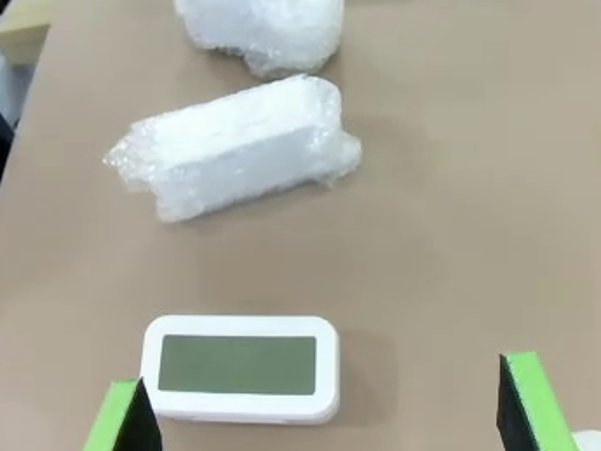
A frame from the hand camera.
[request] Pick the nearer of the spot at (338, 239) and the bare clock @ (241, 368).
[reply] The bare clock @ (241, 368).
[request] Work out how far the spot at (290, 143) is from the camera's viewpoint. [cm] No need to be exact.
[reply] 47 cm.
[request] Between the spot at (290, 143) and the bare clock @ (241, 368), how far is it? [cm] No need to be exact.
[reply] 17 cm.
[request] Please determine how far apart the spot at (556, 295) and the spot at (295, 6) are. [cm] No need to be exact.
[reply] 32 cm.
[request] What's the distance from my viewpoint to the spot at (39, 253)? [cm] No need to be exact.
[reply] 53 cm.
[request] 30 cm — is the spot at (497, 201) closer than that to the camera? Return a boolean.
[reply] False
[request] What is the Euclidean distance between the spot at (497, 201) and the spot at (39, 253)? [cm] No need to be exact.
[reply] 39 cm.
